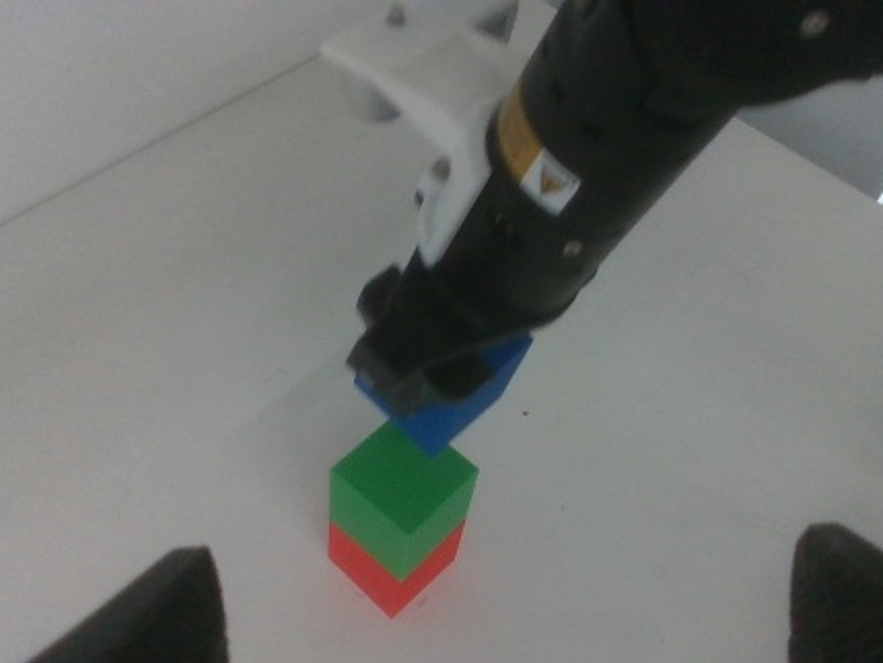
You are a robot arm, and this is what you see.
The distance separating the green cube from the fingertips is 11.6 inches.
